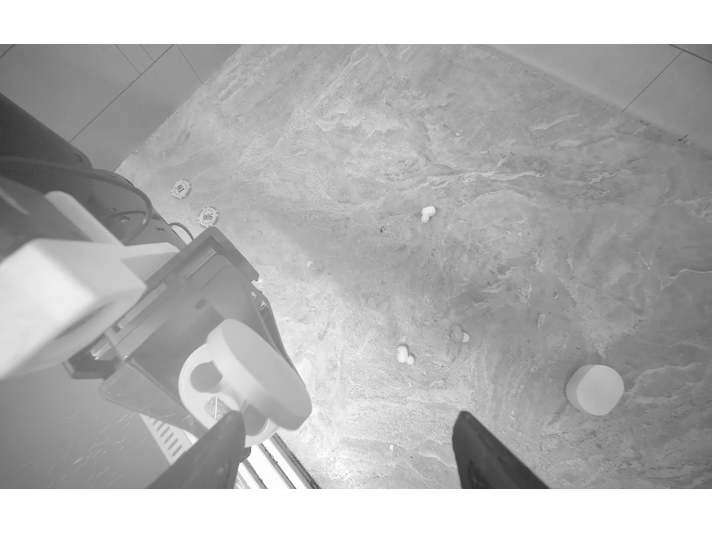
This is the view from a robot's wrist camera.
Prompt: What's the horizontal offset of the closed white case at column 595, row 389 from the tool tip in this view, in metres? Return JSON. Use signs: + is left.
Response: {"left_m": -0.31}

